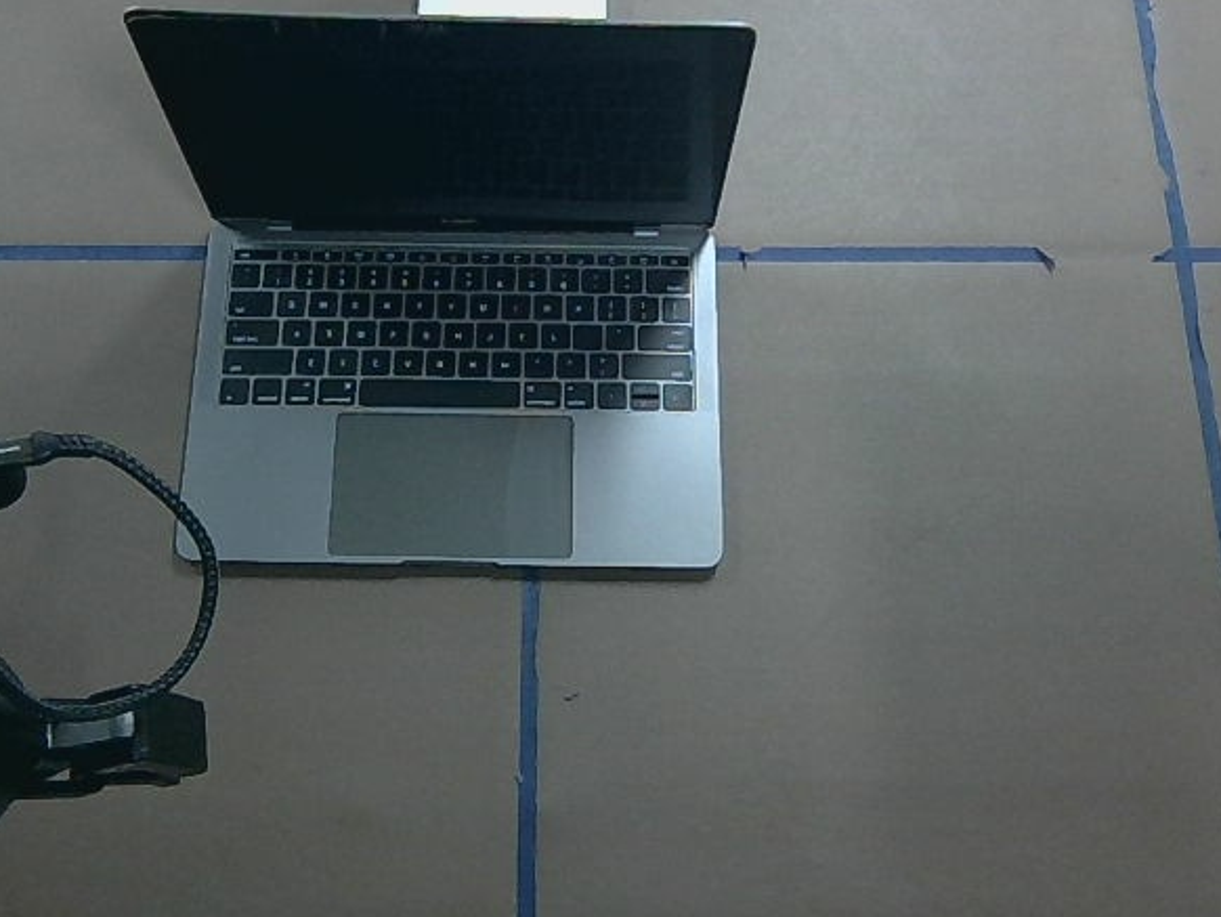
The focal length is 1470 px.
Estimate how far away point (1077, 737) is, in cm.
79.4
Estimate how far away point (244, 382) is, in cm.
85.6
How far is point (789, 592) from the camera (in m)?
0.82
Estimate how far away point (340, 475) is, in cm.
83.9
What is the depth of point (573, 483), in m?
0.84
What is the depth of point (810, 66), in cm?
94.6
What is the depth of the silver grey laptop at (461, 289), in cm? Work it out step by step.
Edges: (202, 289), (720, 289)
Real size ~ 31.3 cm
Apparent size = 720 - 202 = 518 px
Distance from the camera = focal length * real size / apparent size = 1470 * 31.3 / 518 = 88.8 cm
